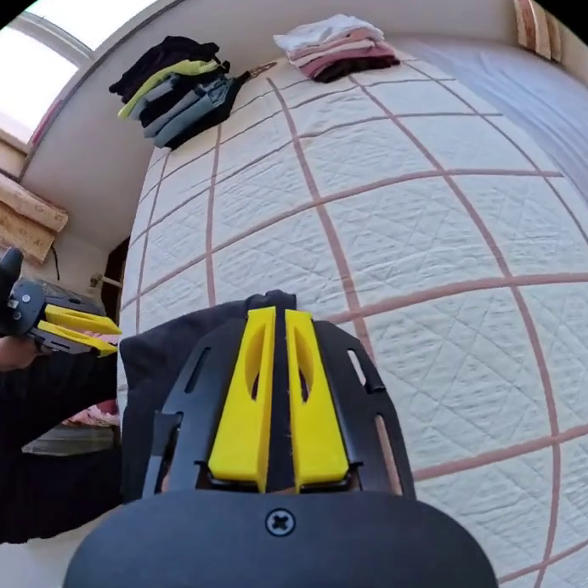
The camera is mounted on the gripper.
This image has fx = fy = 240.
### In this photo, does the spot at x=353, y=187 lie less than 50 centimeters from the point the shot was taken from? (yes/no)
Yes.

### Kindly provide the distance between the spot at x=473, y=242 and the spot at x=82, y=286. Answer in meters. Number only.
1.870

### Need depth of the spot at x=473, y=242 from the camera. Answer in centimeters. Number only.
22.1

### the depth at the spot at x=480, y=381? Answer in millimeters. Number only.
170

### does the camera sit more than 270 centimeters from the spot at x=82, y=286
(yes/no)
No.

